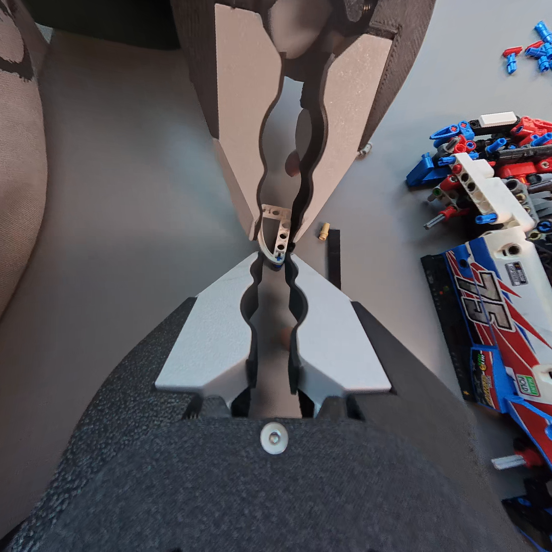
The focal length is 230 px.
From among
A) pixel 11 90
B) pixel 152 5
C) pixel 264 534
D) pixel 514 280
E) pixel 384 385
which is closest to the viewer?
pixel 264 534

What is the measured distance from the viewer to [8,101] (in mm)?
144

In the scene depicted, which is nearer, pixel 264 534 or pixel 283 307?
pixel 264 534

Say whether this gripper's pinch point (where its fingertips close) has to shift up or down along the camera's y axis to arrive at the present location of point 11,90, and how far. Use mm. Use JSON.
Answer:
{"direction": "up", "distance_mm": 102}

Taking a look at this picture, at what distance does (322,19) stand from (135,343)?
0.643 feet

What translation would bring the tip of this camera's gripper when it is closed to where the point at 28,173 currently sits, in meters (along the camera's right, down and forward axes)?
(-0.167, -0.055, 0.004)

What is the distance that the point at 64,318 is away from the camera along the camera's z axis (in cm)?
15.4

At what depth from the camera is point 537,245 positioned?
0.120m

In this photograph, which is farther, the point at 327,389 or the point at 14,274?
the point at 14,274

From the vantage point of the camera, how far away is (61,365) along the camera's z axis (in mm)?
148

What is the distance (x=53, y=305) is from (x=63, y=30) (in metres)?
0.242

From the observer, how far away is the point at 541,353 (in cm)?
11.6

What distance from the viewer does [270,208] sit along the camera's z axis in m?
0.155

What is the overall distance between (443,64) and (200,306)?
29.0cm

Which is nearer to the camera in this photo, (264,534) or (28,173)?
(264,534)

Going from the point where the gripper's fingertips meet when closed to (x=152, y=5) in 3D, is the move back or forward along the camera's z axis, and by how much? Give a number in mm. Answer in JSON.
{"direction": "forward", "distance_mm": 35}

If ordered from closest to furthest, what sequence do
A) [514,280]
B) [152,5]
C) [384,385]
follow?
[384,385] → [514,280] → [152,5]

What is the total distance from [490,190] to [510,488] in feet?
0.587

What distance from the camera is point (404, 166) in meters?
0.184

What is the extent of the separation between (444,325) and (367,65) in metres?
0.154

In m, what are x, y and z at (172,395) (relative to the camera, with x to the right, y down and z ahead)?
(-0.027, 0.032, 0.061)

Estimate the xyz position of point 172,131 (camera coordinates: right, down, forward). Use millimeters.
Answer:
(-83, -116, 185)

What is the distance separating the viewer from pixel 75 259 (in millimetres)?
162

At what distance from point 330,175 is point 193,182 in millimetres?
108

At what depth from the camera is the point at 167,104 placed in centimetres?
19.1

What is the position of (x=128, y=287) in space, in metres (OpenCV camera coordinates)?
(-0.102, 0.008, 0.159)

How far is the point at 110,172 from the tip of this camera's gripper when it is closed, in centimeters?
14.4
